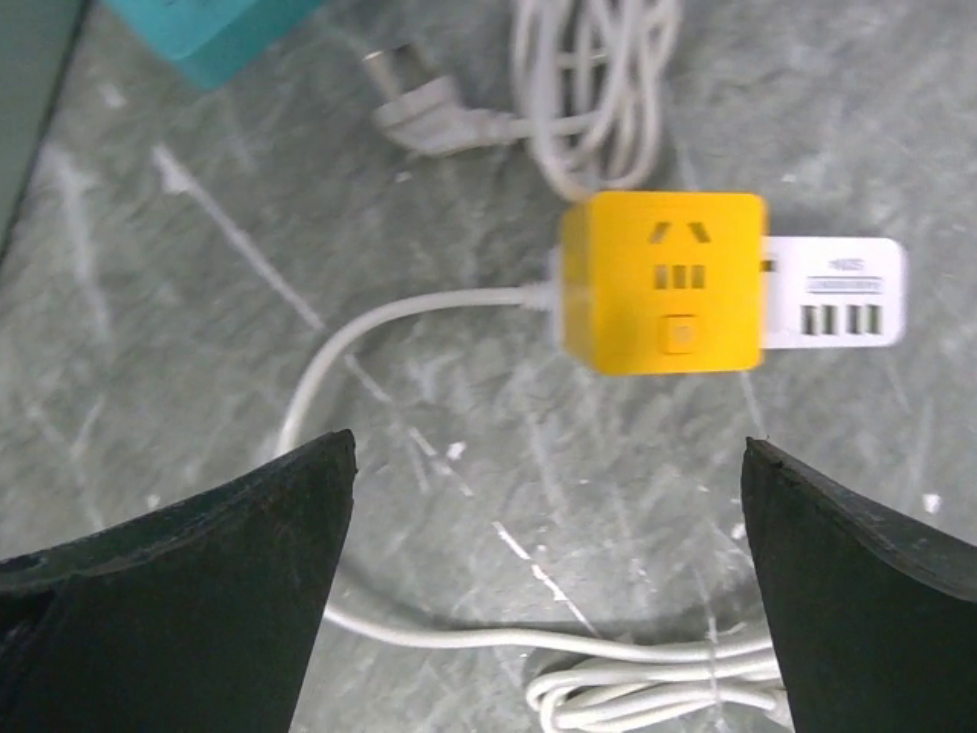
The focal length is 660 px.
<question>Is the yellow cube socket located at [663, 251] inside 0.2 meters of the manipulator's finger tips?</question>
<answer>yes</answer>
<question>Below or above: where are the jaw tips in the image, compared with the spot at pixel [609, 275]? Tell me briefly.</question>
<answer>In the image, the jaw tips are below the spot at pixel [609, 275].</answer>
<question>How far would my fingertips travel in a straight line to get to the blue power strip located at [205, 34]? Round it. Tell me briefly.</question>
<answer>The blue power strip located at [205, 34] lies roughly 8 inches from the fingertips.</answer>
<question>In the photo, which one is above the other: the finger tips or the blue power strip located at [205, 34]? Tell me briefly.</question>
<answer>In the photo, the blue power strip located at [205, 34] is above the finger tips.</answer>
